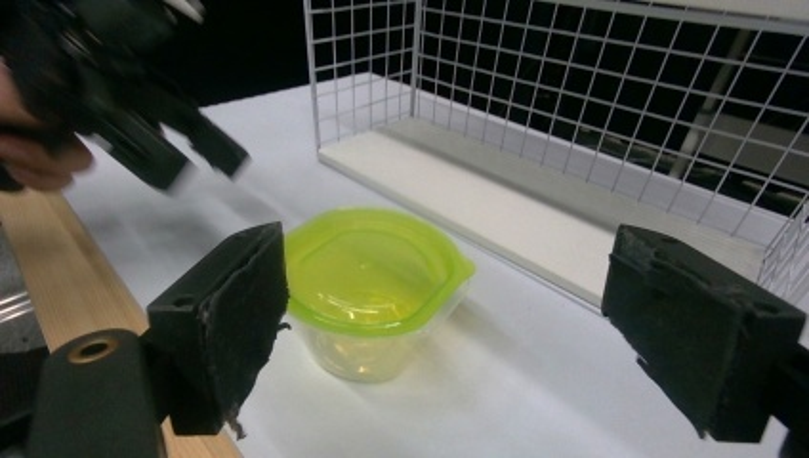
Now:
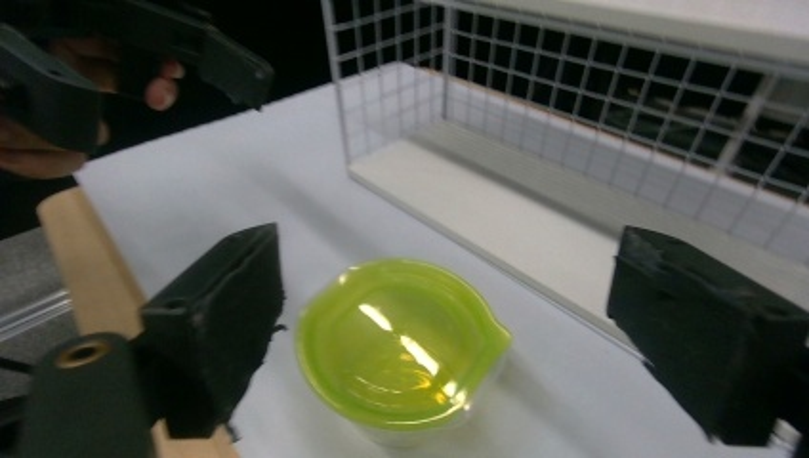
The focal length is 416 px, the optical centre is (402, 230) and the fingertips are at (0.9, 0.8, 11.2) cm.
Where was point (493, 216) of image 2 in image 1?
[458, 195]
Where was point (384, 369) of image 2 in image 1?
[353, 293]
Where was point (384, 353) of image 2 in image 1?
[352, 280]
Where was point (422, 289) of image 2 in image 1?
[391, 232]
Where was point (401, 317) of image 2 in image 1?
[371, 255]
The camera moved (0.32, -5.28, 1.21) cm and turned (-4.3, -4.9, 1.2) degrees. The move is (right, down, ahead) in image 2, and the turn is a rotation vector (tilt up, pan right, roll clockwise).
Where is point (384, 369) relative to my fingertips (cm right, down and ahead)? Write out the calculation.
Match in image 1: (353, 293)
Lens distortion: small
With the camera's turn undone = (353, 293) rotated by (4.3, 4.9, -1.2) degrees = (390, 262)
Disparity in y = 262 - 369 = -107 px
Pixels from centre = 262 - 230 = 32 px
Depth = (focal length * move down - pixels from centre * move ahead) / disparity = (416 * (-5.28) - 32 * 1.21) / (-107) = (-2196.48 - 38.72) / (-107) = -2235.2 / (-107) = 20.9 cm
Right of the camera = (x - centre x) * depth / focal length = (384 - 402) * 20.9 / 416 = -0.9 cm
Down from the camera = (y - centre y) * depth / focal length = (369 - 230) * 20.9 / 416 = 7.0 cm
Offset = (right, down, depth) - fingertips = (-0.9, 7.0, 20.9) - (0.9, 0.8, 11.2) = (-1.8, 6.2, 9.7) cm
Between the fingers? no
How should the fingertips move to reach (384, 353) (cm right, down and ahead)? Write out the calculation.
Match in image 1: (352, 280)
Lens distortion: small
With the camera's turn undone = (352, 280) rotated by (4.3, 4.9, -1.2) degrees = (389, 249)
Disparity in y = 249 - 353 = -104 px
Pixels from centre = 249 - 230 = 19 px
Depth = (focal length * move down - pixels from centre * move ahead) / disparity = (416 * (-5.28) - 19 * 1.21) / (-104) = (-2196.48 - 22.99) / (-104) = -2219.47 / (-104) = 21.3 cm
Right of the camera = (x - centre x) * depth / focal length = (384 - 402) * 21.3 / 416 = -0.9 cm
Down from the camera = (y - centre y) * depth / focal length = (353 - 230) * 21.3 / 416 = 6.3 cm
Offset = (right, down, depth) - fingertips = (-0.9, 6.3, 21.3) - (0.9, 0.8, 11.2) = (-1.8, 5.5, 10.1) cm
Between the fingers? no
